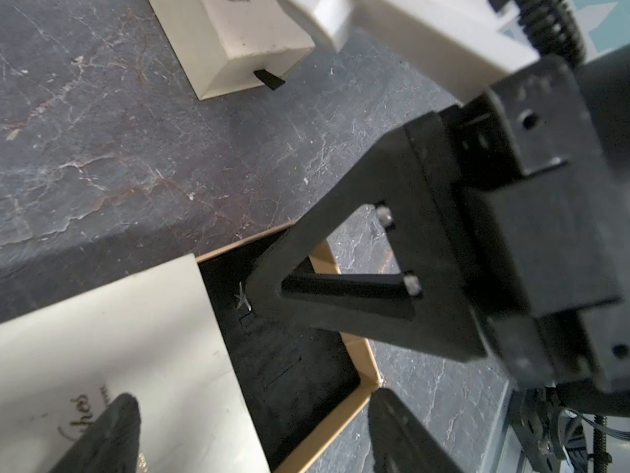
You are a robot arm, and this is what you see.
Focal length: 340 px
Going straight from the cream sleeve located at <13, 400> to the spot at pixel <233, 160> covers 0.144 metres.
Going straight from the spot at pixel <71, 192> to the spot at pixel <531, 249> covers 0.154 metres.
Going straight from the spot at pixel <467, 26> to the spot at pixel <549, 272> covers 0.065 metres.
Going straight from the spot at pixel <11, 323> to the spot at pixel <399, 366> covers 0.226 metres.
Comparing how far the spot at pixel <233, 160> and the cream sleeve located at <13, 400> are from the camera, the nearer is the cream sleeve located at <13, 400>.
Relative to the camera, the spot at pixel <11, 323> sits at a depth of 0.082 metres.
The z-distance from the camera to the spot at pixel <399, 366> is 0.252 metres.
